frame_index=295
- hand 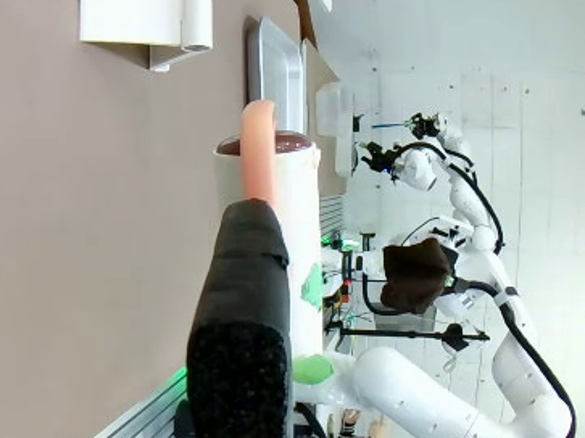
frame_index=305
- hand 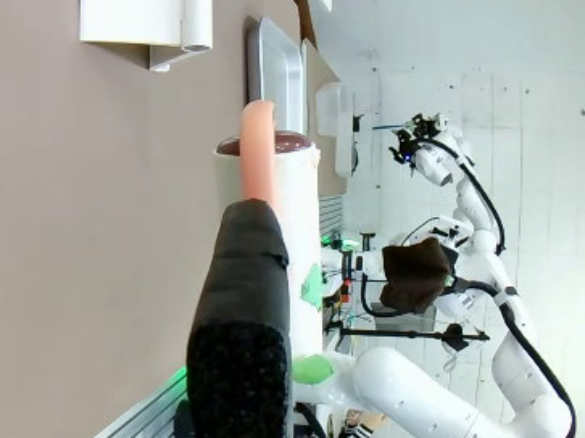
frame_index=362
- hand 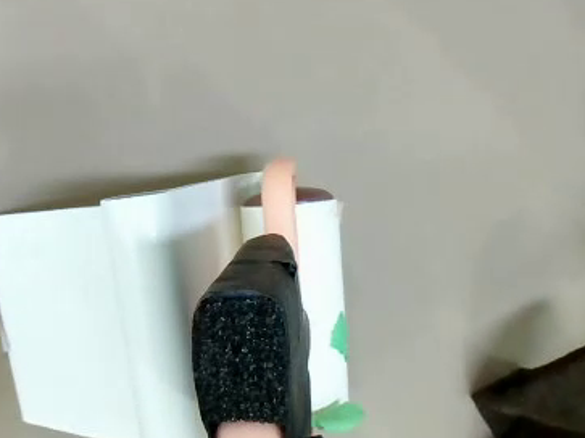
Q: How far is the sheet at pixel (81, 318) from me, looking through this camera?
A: The depth is 22 cm.
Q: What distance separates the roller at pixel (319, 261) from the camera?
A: I'd estimate 25 cm.
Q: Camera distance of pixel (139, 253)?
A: Somewhere near 19 cm.
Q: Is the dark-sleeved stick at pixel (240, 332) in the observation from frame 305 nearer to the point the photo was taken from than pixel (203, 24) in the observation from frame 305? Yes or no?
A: Yes
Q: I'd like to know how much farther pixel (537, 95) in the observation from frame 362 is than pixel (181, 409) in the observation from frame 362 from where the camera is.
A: I'd say 17 cm.
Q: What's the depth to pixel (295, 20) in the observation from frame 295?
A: Around 121 cm.
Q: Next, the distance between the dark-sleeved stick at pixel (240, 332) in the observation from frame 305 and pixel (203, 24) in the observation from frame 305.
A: They're about 42 cm apart.
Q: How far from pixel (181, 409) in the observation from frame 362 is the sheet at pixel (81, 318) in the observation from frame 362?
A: Straight line: 6 cm.
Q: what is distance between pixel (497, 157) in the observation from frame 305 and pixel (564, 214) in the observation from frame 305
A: roughly 57 cm
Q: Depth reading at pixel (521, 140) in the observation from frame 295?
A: Somewhere near 352 cm.
